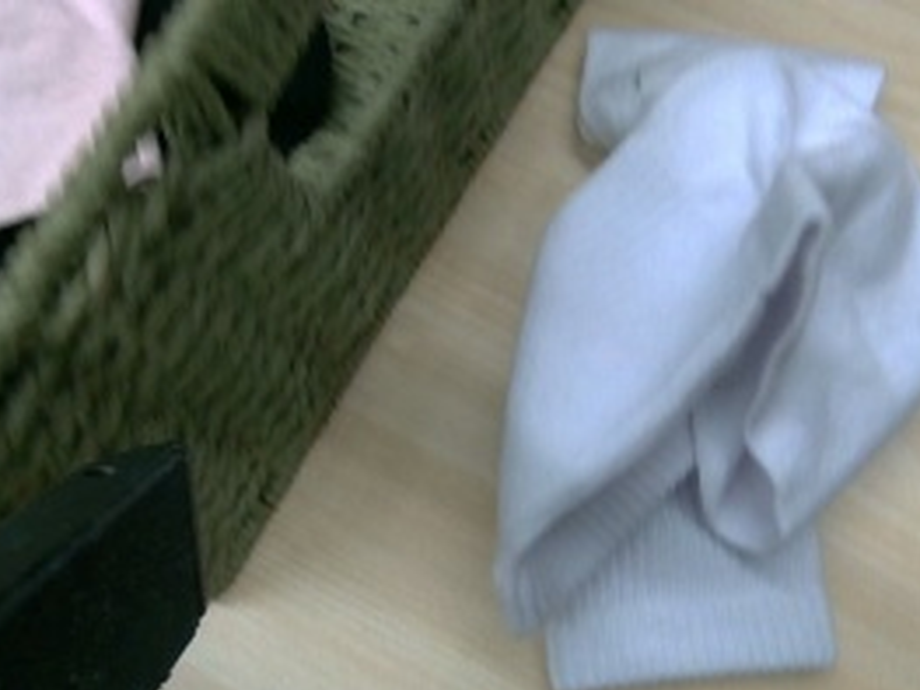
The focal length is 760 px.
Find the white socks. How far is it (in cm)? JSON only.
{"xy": [715, 376], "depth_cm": 16.8}
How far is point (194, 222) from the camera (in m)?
0.117
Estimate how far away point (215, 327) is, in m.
0.137
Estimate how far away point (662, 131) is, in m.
0.178
